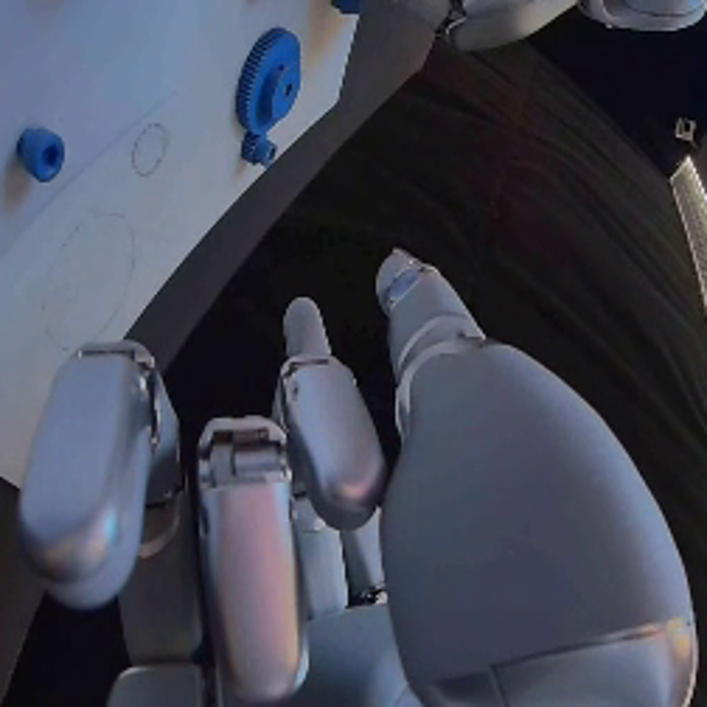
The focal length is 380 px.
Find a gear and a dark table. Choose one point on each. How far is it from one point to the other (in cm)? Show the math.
Gear: pixel (267, 77), depth ≈ 19.9 cm
Dark table: pixel (419, 186), depth ≈ 100.5 cm
Difference across the image ≈ 30.9 cm
Depth difference = 100.5 - 19.9 = 80.6 cm
Distance = sqrt(difference across the image^2 + depth difference^2) = sqrt(30.9^2 + 80.6^2) = 86.3 cm
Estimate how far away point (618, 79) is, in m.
2.025
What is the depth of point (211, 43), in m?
0.150
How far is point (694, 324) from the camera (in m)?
1.422
